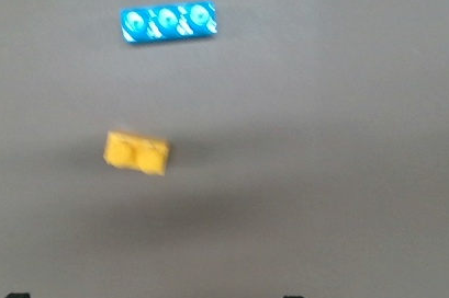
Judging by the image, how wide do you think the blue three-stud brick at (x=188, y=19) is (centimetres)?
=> 3.3
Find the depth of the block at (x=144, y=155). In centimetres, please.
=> 44.4
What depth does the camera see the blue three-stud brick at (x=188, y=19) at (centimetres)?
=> 42.1
